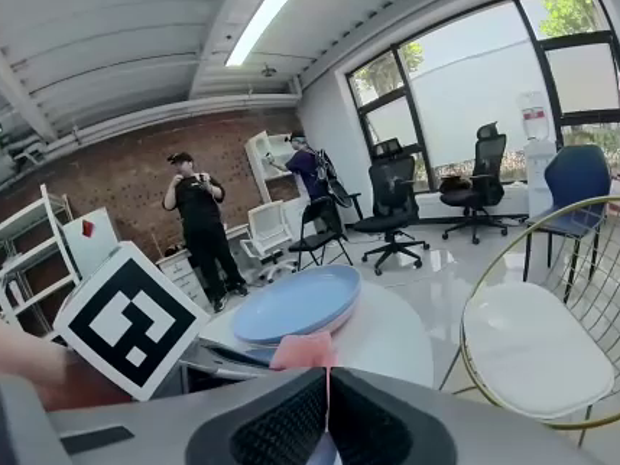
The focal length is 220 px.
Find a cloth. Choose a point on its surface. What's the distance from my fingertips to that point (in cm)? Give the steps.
Where the fingertips would meet: pixel (316, 362), depth ≈ 10.7 cm
Cloth: pixel (301, 350), depth ≈ 21.0 cm
Forward = object depth − fingertip depth = 21.0 − 10.7 = 10.3 cm
Right of the fingertips ≈ -2.2 cm
Down from the fingertips ≈ 3.9 cm
Total distance = √(forward² + right² + down²) = √(10.3² + (-2.2)² + 3.9²) = 11.2 cm
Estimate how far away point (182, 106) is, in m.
2.058
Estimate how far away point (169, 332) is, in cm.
10.5
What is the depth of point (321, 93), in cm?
301.1
